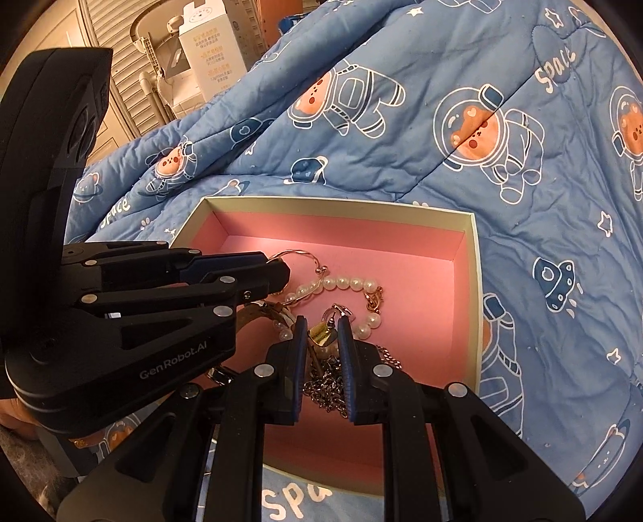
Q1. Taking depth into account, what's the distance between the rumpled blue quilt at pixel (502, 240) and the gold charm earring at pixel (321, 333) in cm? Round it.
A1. Taking depth into account, the rumpled blue quilt at pixel (502, 240) and the gold charm earring at pixel (321, 333) are 16 centimetres apart.

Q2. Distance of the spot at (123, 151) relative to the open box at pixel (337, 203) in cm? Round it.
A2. Measured point to point, the open box at pixel (337, 203) and the spot at (123, 151) are 32 centimetres apart.

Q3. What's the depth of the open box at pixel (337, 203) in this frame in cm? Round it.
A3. Looking through the camera, the open box at pixel (337, 203) is about 15 centimetres away.

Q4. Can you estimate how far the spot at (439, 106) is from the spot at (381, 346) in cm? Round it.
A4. The straight-line distance between the spot at (381, 346) and the spot at (439, 106) is 18 centimetres.

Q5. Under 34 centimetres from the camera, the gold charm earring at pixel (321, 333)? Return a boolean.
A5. true

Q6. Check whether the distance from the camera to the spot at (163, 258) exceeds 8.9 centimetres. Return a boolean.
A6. true

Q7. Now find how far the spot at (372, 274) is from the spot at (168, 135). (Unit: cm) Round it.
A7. Measured point to point, the spot at (168, 135) and the spot at (372, 274) are 32 centimetres apart.

